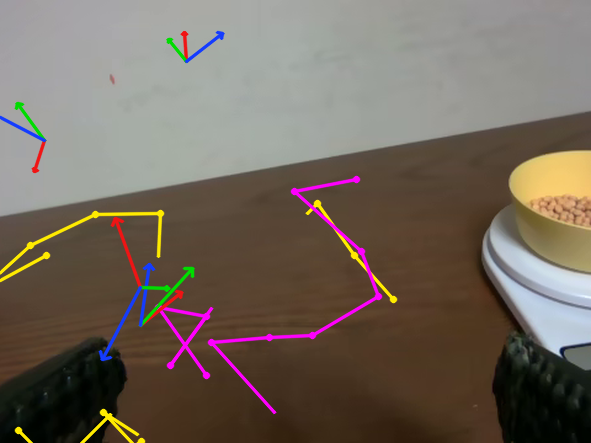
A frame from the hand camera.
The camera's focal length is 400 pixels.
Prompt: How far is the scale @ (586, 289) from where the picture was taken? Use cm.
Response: 25.9

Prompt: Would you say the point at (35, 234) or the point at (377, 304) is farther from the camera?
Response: point at (35, 234)

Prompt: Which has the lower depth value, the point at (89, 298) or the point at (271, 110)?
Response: point at (89, 298)

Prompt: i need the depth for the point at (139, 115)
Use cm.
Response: 56.1

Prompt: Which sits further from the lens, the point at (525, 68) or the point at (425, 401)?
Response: point at (525, 68)

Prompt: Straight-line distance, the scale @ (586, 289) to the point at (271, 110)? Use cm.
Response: 43.7

